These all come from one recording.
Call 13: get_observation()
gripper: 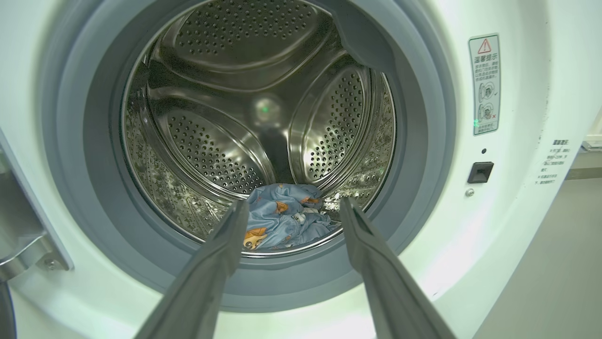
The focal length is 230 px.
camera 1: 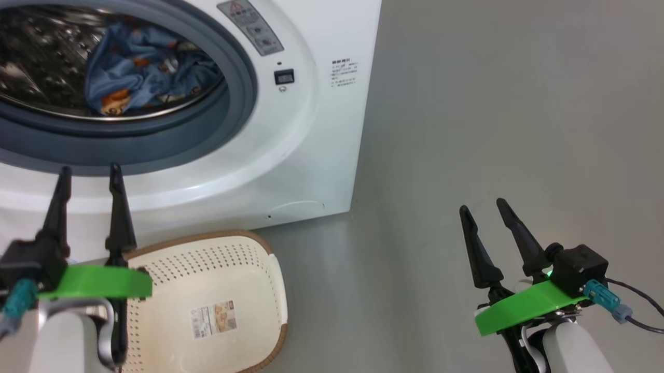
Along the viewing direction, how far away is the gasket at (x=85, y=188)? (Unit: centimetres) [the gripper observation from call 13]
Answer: I'd say 16.7 centimetres.
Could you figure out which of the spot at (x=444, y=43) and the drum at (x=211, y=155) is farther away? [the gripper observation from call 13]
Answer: That would be the drum at (x=211, y=155).
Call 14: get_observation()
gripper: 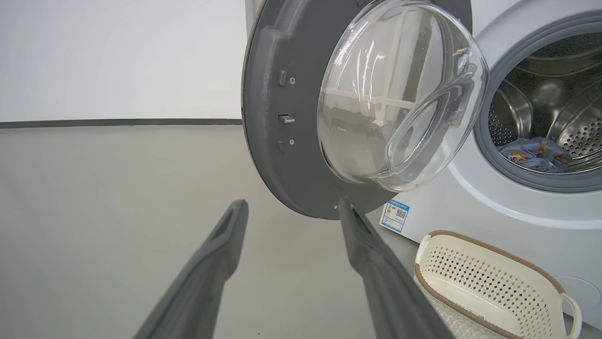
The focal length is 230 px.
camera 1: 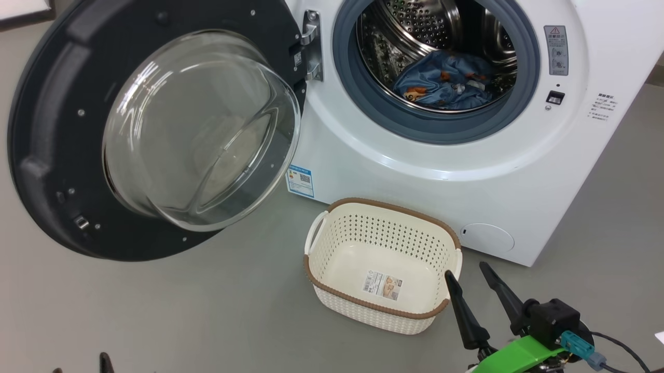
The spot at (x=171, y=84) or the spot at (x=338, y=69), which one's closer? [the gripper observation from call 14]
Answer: The spot at (x=338, y=69) is the nearer one.
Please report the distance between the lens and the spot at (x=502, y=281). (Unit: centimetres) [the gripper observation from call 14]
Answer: About 52.4 centimetres.
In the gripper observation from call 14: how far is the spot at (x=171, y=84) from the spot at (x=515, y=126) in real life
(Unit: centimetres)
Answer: ~174.3 centimetres
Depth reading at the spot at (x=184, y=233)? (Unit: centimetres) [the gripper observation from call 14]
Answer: Close to 70.4 centimetres.
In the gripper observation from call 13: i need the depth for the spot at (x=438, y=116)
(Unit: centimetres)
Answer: Somewhere near 17.9 centimetres.
